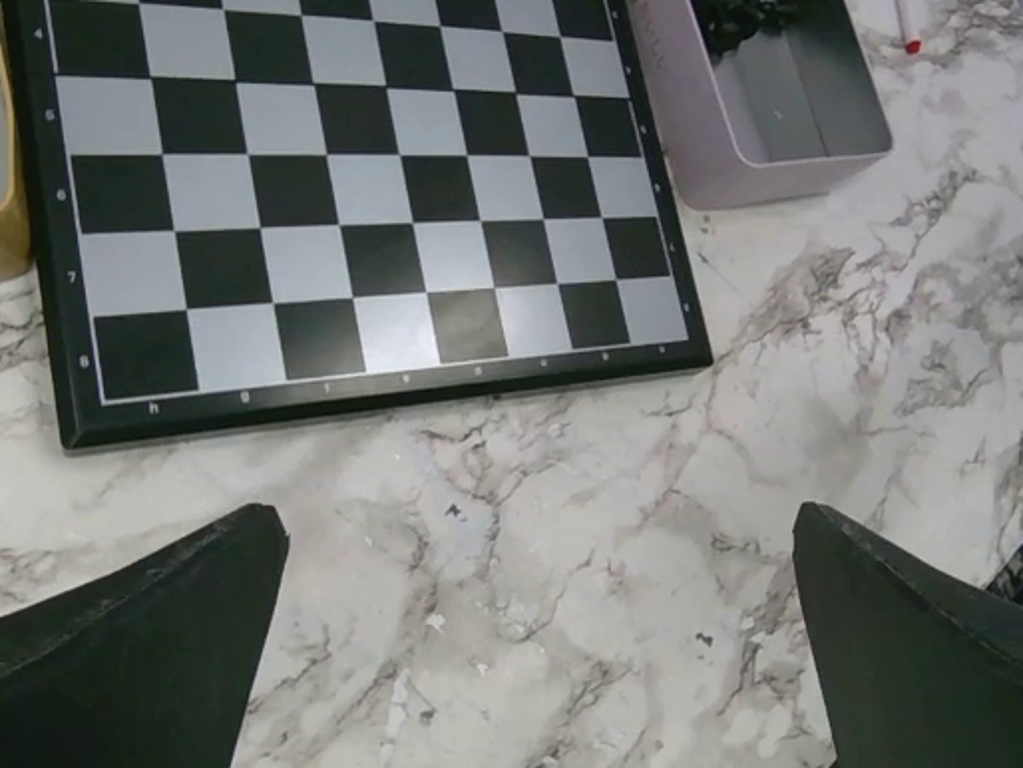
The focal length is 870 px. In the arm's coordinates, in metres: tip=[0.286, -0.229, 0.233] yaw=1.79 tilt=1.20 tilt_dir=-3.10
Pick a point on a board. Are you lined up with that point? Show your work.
Board: pixel (361, 223)
Going straight down, the gripper lands at: (317, 607)
Gap right in the image: about 0.001 m
Gap up in the image: about 0.155 m
Image right, in the arm's axes = (cos(yaw), sin(yaw)) = (cos(1.79), sin(1.79)) = (-0.217, 0.976)
Image up, in the arm's axes = (-sin(yaw), cos(yaw)) = (-0.976, -0.217)
Move = gap right * image right + gap up * image up = 0.001 * (-0.217, 0.976) + 0.155 * (-0.976, -0.217) = (-0.151, -0.033) m
Goal = tip + move = (0.286, -0.229) + (-0.151, -0.033) = (0.135, -0.262) m
Length of the move = sqrt((-0.151)^2 + (-0.033)^2) = 0.155 m
Lined up (within 0.02 m)? 0.155 >= 0.02, so no
